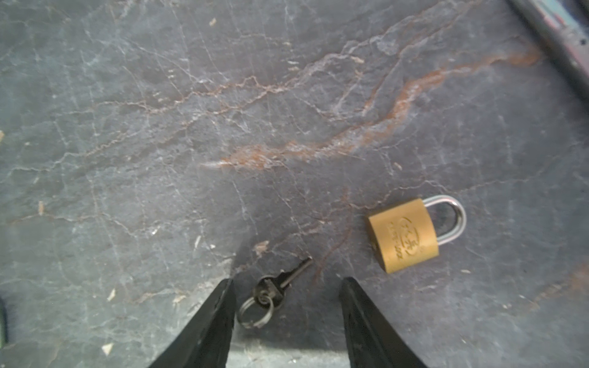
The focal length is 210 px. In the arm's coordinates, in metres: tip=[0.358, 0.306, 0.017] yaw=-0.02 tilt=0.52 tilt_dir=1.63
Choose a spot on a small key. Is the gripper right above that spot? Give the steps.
Small key: pixel (273, 286)
Where the gripper would land: (287, 289)
Offset right in the picture ≈ -0.007 m
Offset up in the picture ≈ 0.001 m
Picture right, in the arm's axes = (cos(yaw), sin(yaw)) = (cos(-0.02), sin(-0.02)) = (1.000, -0.020)
Picture up, in the arm's axes = (-sin(yaw), cos(yaw)) = (0.020, 1.000)
Move = offset right × picture right + offset up × picture up = -0.007 × (1.000, -0.020) + 0.001 × (0.020, 1.000) = (-0.007, 0.001) m
Goal = tip + move = (0.358, 0.306) + (-0.007, 0.001) = (0.351, 0.307) m
Distance to move = √((-0.007)² + 0.001²) = 0.007 m
Lined up (within 0.02 m)? 0.007 < 0.02, so yes
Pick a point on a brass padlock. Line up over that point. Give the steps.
Brass padlock: pixel (406, 240)
Where the gripper would land: (287, 289)
Offset right in the picture ≈ 0.051 m
Offset up in the picture ≈ 0.024 m
Picture right, in the arm's axes = (cos(yaw), sin(yaw)) = (cos(-0.02), sin(-0.02)) = (1.000, -0.020)
Picture up, in the arm's axes = (-sin(yaw), cos(yaw)) = (0.020, 1.000)
Move = offset right × picture right + offset up × picture up = 0.051 × (1.000, -0.020) + 0.024 × (0.020, 1.000) = (0.051, 0.023) m
Goal = tip + move = (0.358, 0.306) + (0.051, 0.023) = (0.409, 0.329) m
Distance to move = √(0.051² + 0.023²) = 0.056 m
Lined up to begin with (within 0.02 m)? 0.056 ≥ 0.02, so no
